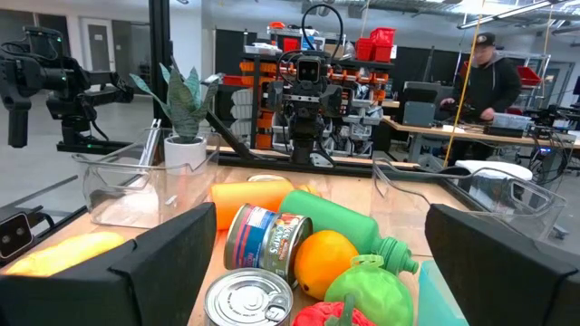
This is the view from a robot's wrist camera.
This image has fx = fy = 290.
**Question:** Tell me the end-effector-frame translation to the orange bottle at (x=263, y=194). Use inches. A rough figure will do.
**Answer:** The gripper should go 2 in left, 6 in down and 12 in forward.

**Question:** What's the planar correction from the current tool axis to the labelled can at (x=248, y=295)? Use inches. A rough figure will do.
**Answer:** The alignment correction needed for the labelled can at (x=248, y=295) in gripper coordinates is 2 in left and 7 in down.

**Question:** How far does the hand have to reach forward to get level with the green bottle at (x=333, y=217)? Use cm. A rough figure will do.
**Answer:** 24 cm along the approach axis.

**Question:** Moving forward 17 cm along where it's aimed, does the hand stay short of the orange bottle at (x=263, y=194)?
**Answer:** yes

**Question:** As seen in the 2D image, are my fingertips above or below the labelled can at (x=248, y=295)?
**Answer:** In the 2D image, the fingertips are above the labelled can at (x=248, y=295).

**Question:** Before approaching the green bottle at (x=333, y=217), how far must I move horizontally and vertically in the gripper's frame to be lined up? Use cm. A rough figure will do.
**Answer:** The in-plane displacement from the gripper axis to the green bottle at (x=333, y=217) amounts to 4 cm right and 14 cm down.

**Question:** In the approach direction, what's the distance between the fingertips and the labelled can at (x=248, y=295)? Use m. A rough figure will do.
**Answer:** Approximately 0.13 m.

